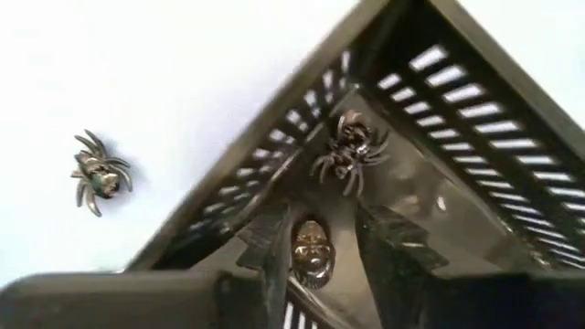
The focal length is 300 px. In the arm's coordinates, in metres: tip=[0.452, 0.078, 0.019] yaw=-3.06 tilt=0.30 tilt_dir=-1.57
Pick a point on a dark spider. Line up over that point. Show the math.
Dark spider: pixel (350, 150)
Going straight down, the gripper lands at: (314, 206)
Gap right in the image ≈ 0.014 m
Gap up in the image ≈ 0.024 m
Image right, in the arm's axes = (cos(yaw), sin(yaw)) = (cos(-3.06), sin(-3.06)) = (-0.997, -0.082)
Image up, in the arm's axes = (-sin(yaw), cos(yaw)) = (0.082, -0.997)
Move = gap right × image right + gap up × image up = 0.014 × (-0.997, -0.082) + 0.024 × (0.082, -0.997) = (-0.012, -0.025) m
New position = tip + move = (0.452, 0.078) + (-0.012, -0.025) = (0.440, 0.053) m
Distance to move = √((-0.012)² + (-0.025)²) = 0.028 m
Lined up to begin with (within 0.02 m)? 0.028 ≥ 0.02, so no
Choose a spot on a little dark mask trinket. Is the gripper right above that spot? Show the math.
Little dark mask trinket: pixel (311, 247)
Going straight down, the gripper lands at: (314, 206)
Gap right in the image ≈ -0.001 m
Gap up in the image ≈ -0.017 m
Image right, in the arm's axes = (cos(yaw), sin(yaw)) = (cos(-3.06), sin(-3.06)) = (-0.997, -0.082)
Image up, in the arm's axes = (-sin(yaw), cos(yaw)) = (0.082, -0.997)
Move = gap right × image right + gap up × image up = -0.001 × (-0.997, -0.082) + (-0.017) × (0.082, -0.997) = (0.000, 0.017) m
New position = tip + move = (0.452, 0.078) + (0.000, 0.017) = (0.452, 0.095) m
Distance to move = √(0.000² + 0.017²) = 0.017 m
Lined up (within 0.02 m)? 0.017 < 0.02, so yes
